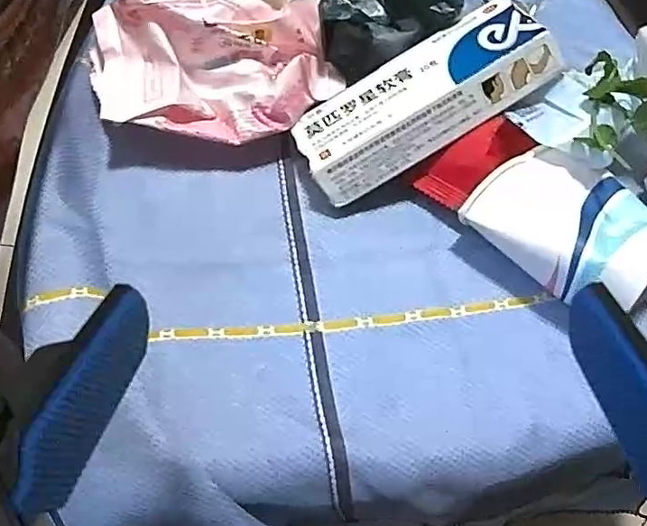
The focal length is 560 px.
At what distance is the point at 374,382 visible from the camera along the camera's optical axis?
23.0 cm

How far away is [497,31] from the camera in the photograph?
0.256 m

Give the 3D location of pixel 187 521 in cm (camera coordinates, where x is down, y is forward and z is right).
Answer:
(10.3, 19.4, -5.2)

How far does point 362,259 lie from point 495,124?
94mm

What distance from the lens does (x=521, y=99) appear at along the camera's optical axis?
0.864 ft

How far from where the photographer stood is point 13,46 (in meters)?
0.195

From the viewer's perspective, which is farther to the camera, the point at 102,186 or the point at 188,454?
the point at 102,186

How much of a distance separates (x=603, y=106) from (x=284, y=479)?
225mm

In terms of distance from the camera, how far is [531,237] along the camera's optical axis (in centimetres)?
23.7

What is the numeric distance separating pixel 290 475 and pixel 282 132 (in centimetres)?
18.1

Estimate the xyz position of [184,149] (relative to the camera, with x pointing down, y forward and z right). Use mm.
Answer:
(-59, 289, -76)

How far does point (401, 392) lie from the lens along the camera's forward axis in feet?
0.747

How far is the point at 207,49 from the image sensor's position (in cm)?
26.6

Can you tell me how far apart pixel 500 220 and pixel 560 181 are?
0.035 m

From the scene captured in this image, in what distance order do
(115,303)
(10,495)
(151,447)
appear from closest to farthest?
(10,495) < (115,303) < (151,447)

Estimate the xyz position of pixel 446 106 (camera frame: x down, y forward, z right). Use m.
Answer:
(-0.075, 0.257, 0.060)

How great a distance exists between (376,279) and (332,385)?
5.6 centimetres

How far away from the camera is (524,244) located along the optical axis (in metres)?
0.239

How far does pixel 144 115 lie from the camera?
264 mm

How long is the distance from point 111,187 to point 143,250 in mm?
43

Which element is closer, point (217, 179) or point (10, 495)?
point (10, 495)

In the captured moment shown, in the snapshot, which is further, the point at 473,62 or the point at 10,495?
the point at 473,62

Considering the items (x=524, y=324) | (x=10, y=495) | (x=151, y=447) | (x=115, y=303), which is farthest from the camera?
(x=524, y=324)
